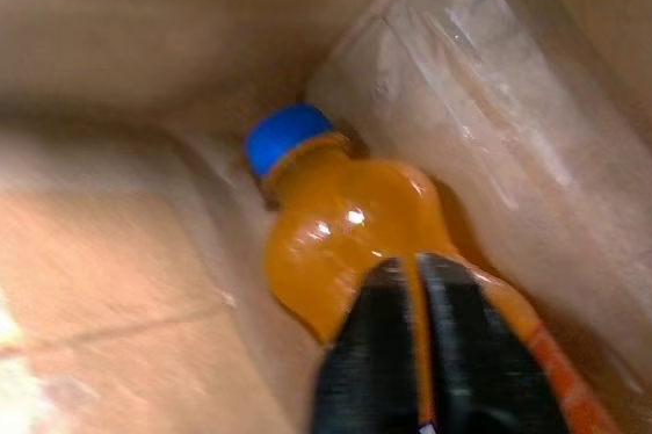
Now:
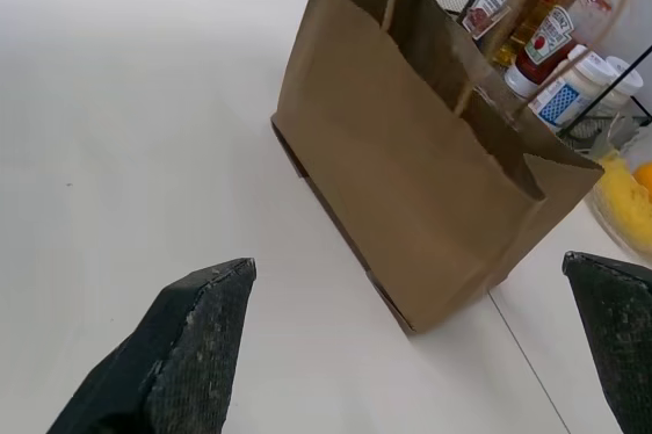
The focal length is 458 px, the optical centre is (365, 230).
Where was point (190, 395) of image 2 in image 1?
on the gripper
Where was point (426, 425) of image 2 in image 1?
out of view
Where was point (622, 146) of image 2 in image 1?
out of view
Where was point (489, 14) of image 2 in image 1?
out of view
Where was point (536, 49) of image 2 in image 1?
out of view
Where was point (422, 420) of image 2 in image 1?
out of view
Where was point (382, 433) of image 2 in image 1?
out of view
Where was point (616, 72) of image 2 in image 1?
out of view
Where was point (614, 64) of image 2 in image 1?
out of view
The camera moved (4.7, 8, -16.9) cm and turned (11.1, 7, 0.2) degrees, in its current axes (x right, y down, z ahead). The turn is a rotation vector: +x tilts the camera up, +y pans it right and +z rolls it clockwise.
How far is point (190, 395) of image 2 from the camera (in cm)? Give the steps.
In image 1: it moves with the camera, so can't triangulate
Depth by eye ~ 6.9 cm
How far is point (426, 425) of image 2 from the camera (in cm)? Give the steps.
In image 1: out of view, so can't triangulate
Depth by eye ~ 28.8 cm
